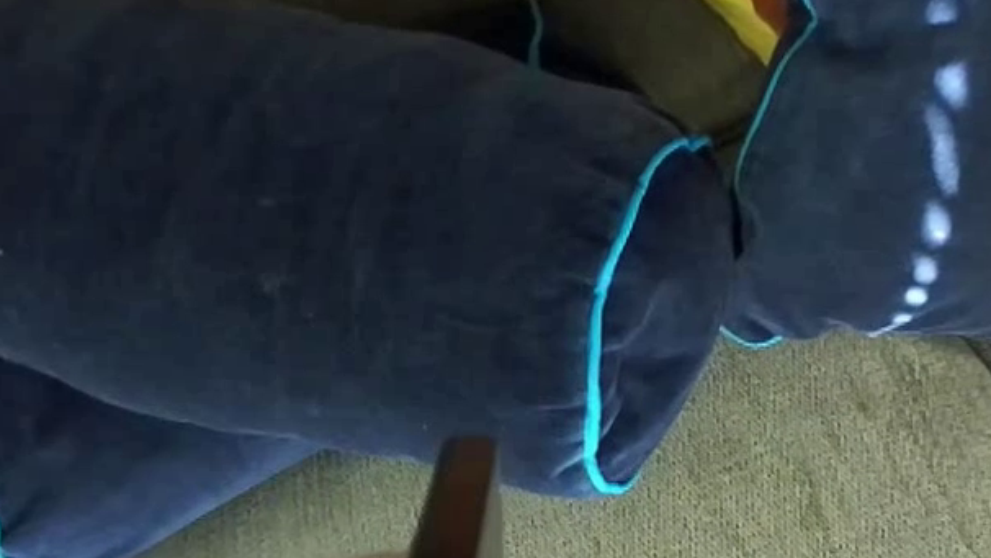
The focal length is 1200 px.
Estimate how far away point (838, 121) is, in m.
0.438
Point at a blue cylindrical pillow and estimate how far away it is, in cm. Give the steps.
Location: (252, 229)
Edge pixels: (228, 431), (306, 14)
Size in pixels = sqrt((306 - 228)**2 + (431 - 14)**2) = 424 px
True size ~ 17.6 cm
Distance from the camera = focal length * true size / size in pixels = 1200 * 17.6 / 424 = 49.8 cm
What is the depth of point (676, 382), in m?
0.466
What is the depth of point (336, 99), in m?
0.457
